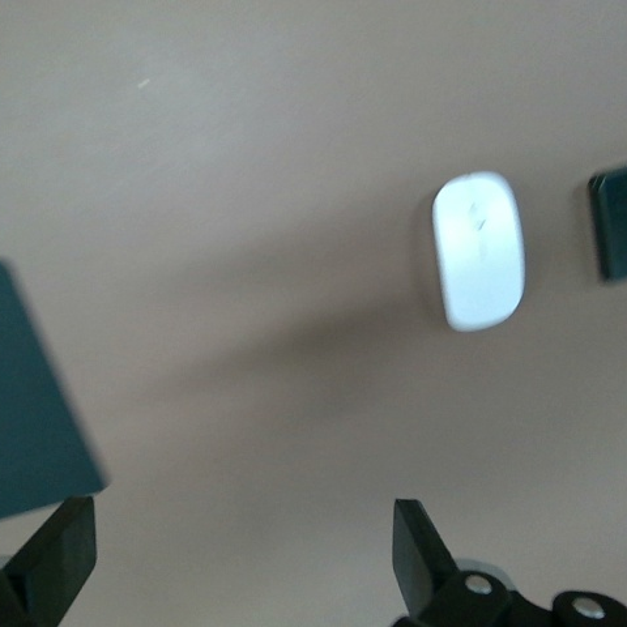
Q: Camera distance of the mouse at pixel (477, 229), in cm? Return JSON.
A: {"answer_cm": 36.3}
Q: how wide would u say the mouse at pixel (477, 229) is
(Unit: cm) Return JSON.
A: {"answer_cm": 6.3}
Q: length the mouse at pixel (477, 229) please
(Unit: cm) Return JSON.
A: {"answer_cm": 11.6}
